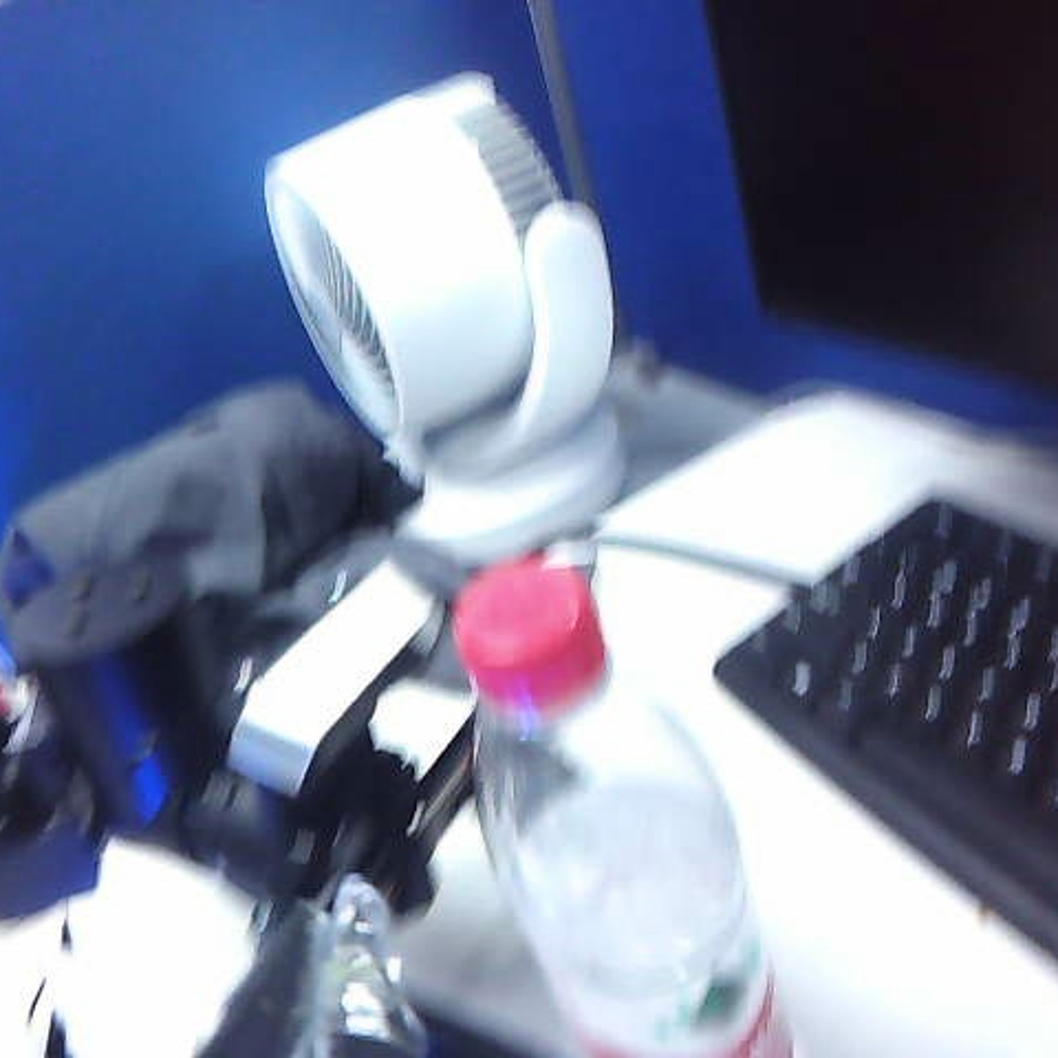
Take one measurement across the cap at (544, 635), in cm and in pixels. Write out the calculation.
True span ≈ 3.0 cm
Edges: (458, 657), (599, 622)
Span in pixels = √((599 - 458)² + (657 - 622)²) = 145 px
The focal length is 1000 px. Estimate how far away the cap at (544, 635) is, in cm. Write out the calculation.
Distance = focal length × true span / span in pixels = 1000 × 3.0 / 145 = 20.7 cm
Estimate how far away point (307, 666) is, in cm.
27.5
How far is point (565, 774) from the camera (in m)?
0.212
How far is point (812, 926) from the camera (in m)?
0.374
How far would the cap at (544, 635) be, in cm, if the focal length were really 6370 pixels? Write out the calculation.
Distance = focal length × true span / span in pixels = 6370 × 3.0 / 145 = 131.8 cm
